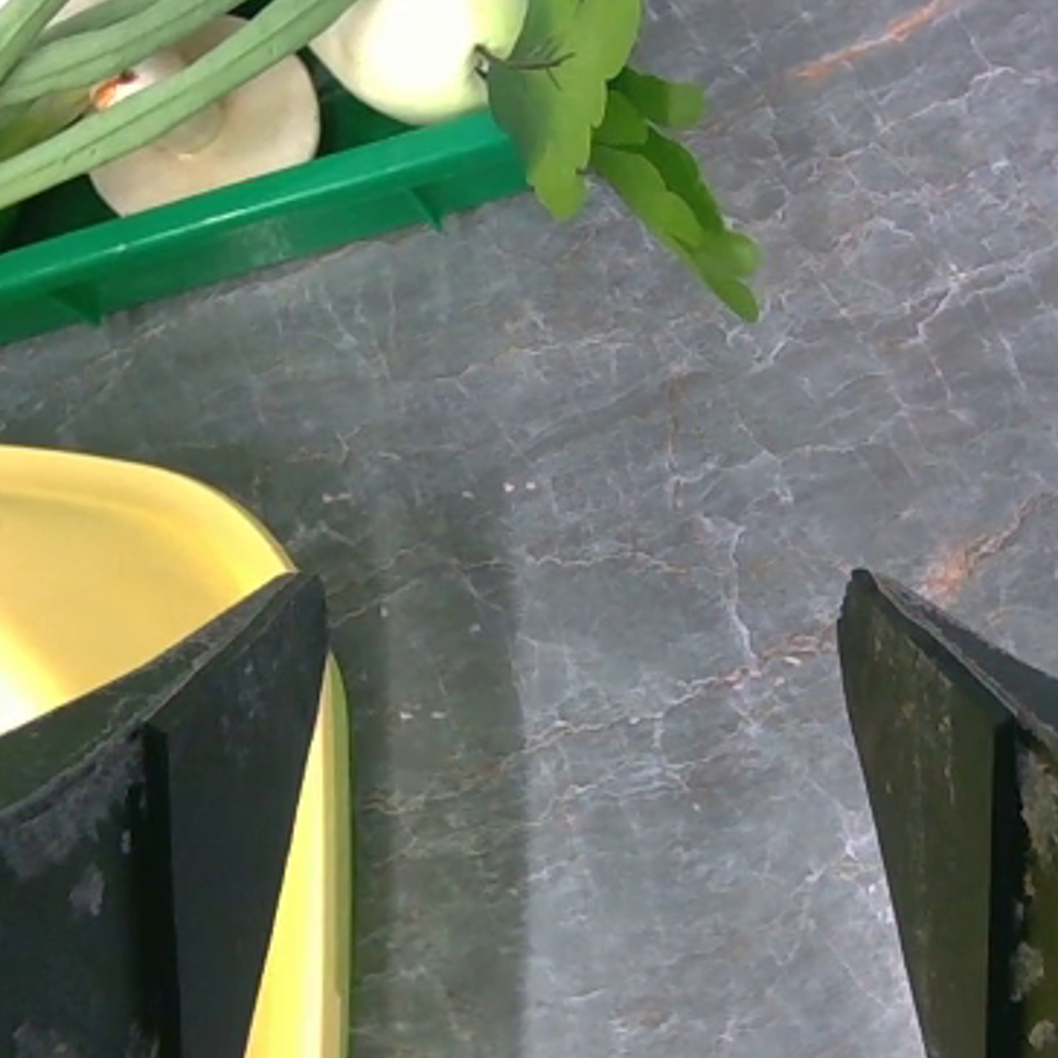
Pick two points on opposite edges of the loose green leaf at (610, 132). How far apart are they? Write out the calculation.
Physical size: about 4.7 cm
Edges: (528, 162), (700, 100)
Size in the image = sqrt((700 - 528)^2 + (162 - 100)^2) = 183 px
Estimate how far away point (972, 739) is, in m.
0.102
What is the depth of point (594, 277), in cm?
37.0
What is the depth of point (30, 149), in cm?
30.6
